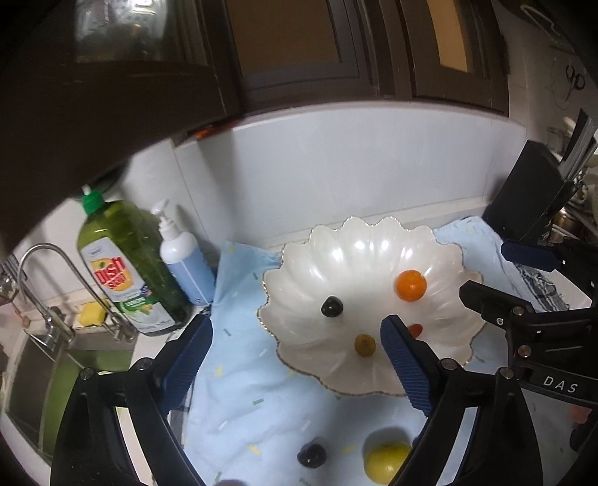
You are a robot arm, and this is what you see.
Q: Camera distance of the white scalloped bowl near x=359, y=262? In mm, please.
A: 356
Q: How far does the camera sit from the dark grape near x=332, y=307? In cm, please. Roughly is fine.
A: 29
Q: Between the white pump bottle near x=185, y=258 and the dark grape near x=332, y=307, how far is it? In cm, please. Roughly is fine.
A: 21
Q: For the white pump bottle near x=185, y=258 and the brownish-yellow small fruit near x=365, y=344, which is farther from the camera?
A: white pump bottle
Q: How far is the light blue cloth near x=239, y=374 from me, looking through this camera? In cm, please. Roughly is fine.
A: 25
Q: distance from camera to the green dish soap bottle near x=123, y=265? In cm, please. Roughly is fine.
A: 23
